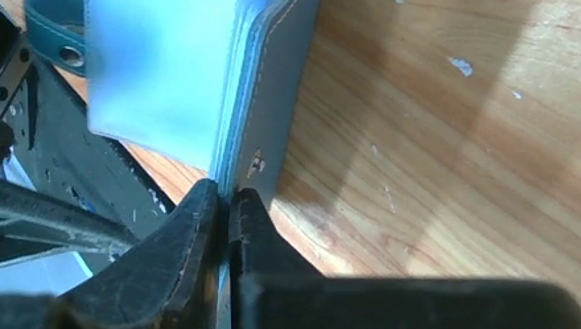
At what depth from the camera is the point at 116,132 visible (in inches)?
8.50

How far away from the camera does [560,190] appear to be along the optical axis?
0.138 m

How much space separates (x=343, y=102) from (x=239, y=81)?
0.065m

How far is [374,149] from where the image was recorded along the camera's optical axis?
0.579 ft

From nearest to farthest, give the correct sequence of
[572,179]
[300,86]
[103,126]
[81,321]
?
[81,321]
[572,179]
[300,86]
[103,126]

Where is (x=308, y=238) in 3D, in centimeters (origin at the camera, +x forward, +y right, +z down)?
(21.2, 0.6, 2.7)

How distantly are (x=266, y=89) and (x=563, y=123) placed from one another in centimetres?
6.8

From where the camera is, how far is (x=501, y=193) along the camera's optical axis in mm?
149

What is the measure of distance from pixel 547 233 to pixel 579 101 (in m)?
0.034

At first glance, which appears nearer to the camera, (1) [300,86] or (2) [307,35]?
(2) [307,35]

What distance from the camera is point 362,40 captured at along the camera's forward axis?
0.550ft

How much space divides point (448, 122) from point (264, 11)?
0.063 meters

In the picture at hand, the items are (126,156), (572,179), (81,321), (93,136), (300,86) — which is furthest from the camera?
(93,136)

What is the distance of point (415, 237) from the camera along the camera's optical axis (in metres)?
0.175

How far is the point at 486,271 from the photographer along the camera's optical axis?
159mm

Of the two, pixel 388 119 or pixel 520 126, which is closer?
pixel 520 126

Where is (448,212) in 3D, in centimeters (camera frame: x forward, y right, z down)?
(16.3, 4.4, 1.3)

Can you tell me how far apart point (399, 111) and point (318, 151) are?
0.038 m

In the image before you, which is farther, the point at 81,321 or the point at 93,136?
the point at 93,136

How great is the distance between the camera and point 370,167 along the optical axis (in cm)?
18.0

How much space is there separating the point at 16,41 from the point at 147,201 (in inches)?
4.40

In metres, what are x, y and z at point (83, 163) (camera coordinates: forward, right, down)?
(0.361, -0.135, -0.001)

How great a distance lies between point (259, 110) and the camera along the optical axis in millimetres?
137
